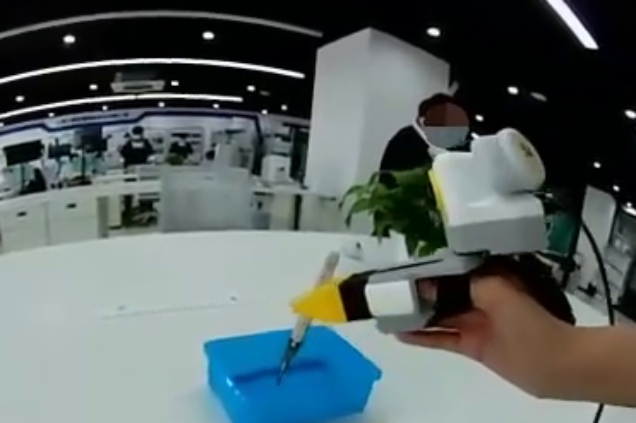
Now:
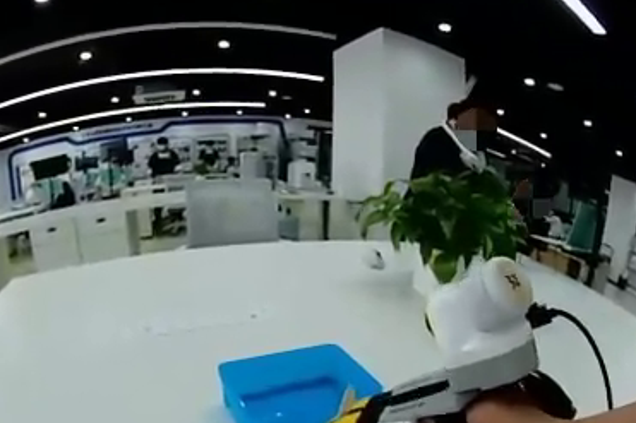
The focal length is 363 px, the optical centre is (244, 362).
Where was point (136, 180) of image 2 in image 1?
[107, 169]
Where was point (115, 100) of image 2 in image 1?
[94, 87]
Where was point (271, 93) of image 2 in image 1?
[250, 88]
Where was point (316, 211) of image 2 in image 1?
[288, 205]
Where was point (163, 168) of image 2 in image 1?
[136, 158]
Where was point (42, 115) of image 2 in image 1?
[19, 99]
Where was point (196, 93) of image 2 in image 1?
[174, 84]
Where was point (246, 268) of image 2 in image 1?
[223, 252]
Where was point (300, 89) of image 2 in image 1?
[280, 86]
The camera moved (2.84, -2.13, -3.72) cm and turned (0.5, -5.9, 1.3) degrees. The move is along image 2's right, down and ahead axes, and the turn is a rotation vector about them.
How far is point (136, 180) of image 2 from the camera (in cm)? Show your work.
In image 1: (107, 169)
Lens distortion: too large to triangulate
Depth ≈ 394.3 cm
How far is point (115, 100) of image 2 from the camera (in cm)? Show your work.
In image 1: (94, 87)
Lens distortion: too large to triangulate
Depth ≈ 365.4 cm
